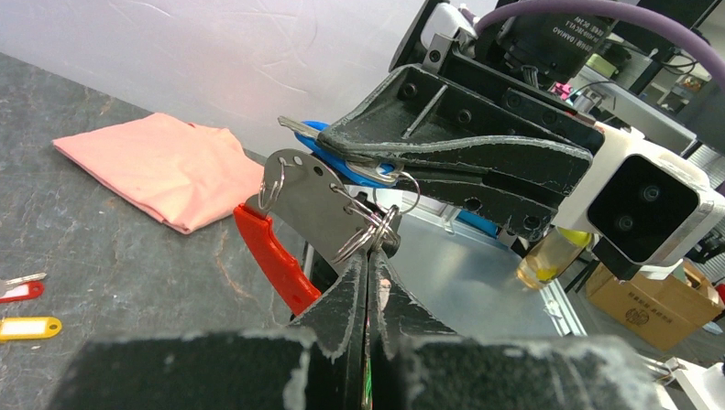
camera depth of pixel (31, 219) ... 18.0 inches
camera depth of pixel (54, 259) ... 17.1 inches
camera depth of pixel (258, 41) ... 27.4 inches
camera depth of pixel (556, 185) ... 7.1 inches
camera depth of pixel (59, 120) ... 23.7 inches
